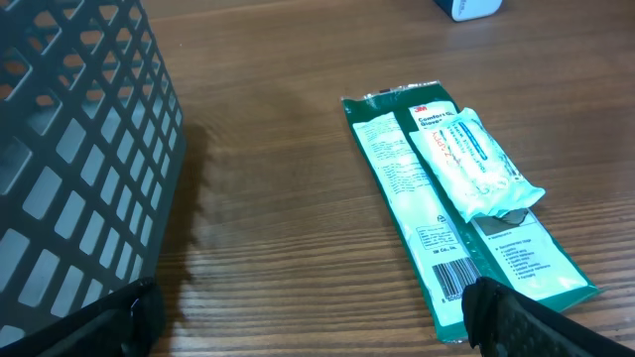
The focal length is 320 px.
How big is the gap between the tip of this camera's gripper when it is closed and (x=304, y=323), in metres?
0.199

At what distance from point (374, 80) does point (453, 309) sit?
1.037 feet

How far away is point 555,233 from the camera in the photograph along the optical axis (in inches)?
11.94

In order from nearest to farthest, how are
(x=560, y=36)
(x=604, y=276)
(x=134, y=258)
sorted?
(x=134, y=258) → (x=604, y=276) → (x=560, y=36)

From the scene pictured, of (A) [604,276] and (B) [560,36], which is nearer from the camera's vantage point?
(A) [604,276]

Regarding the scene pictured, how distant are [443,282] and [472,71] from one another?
321 millimetres

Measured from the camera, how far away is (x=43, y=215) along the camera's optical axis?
16.4cm

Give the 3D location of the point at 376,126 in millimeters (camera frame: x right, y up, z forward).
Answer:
(69, 63, 384)

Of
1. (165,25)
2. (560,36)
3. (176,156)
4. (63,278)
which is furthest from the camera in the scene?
(165,25)

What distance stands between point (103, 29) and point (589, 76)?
55.6 centimetres

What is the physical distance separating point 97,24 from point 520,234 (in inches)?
14.70

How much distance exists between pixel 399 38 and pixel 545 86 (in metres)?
0.220

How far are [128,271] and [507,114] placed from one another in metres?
0.437

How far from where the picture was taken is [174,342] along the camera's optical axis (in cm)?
27.2

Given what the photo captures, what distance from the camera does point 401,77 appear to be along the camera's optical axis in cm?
45.5

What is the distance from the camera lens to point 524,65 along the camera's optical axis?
1.481 ft

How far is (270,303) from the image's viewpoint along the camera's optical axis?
11.22 inches

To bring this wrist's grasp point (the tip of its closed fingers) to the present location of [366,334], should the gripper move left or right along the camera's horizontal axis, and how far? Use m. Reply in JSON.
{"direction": "right", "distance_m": 0.041}

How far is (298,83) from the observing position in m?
0.465

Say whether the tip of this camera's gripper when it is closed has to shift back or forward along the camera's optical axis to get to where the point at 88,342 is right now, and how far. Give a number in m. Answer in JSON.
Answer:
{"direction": "back", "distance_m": 0.029}

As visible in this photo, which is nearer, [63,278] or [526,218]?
[63,278]

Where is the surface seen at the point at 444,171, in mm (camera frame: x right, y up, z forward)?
(125, 8, 318)

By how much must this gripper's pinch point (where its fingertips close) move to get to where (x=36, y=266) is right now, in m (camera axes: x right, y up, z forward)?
(-0.139, -0.009, 0.063)

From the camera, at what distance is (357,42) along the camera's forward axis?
1.692 feet

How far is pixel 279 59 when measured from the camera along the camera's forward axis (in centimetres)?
50.4

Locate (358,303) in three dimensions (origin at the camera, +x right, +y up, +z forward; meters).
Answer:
(0.035, -0.109, 0.279)

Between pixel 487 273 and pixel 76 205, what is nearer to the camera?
pixel 76 205
